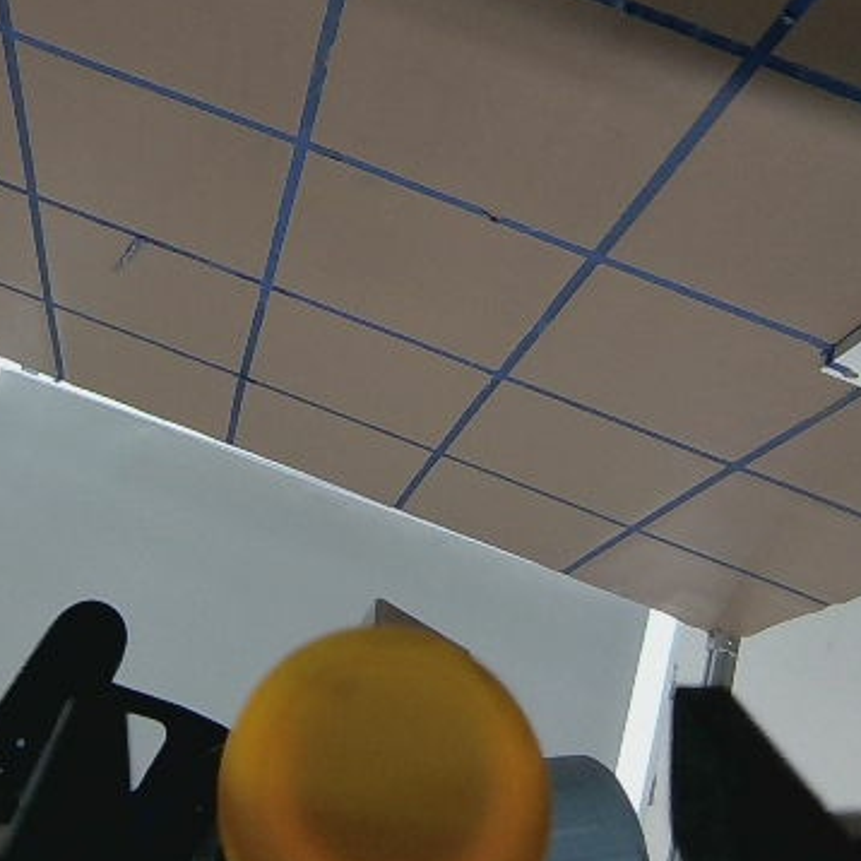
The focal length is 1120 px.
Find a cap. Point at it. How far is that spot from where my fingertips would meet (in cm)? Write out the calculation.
Where the fingertips would meet: at (395, 737), depth ≈ 16.0 cm
Cap: at (381, 770), depth ≈ 12.1 cm
Ahead = object depth - fingertip depth = 12.1 - 16.0 = -3.9 cm
Right of the fingertips ≈ -0.4 cm
Down from the fingertips ≈ -1.0 cm
Straight-line distance = √(ahead² + right² + down²) = √((-3.9)² + (-0.4)² + (-1.0)²) = 4.0 cm
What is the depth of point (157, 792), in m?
0.282
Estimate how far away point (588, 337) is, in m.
0.954
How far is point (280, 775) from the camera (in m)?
0.122
